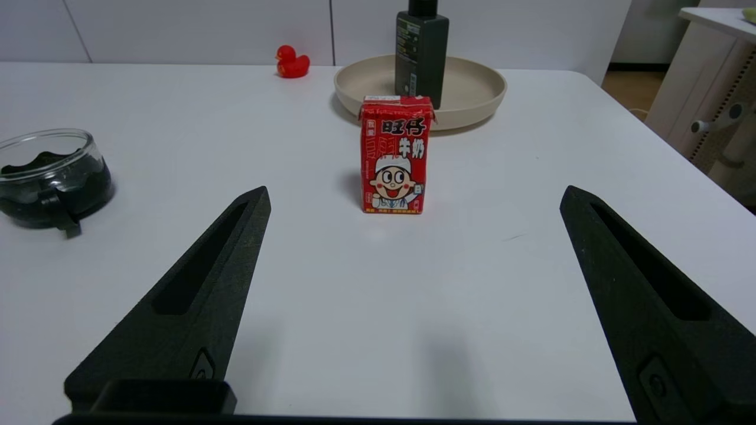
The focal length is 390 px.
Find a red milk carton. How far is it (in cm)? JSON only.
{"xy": [394, 154], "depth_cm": 28.5}
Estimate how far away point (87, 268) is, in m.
0.266
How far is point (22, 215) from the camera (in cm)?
28.3
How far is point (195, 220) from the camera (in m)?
0.309
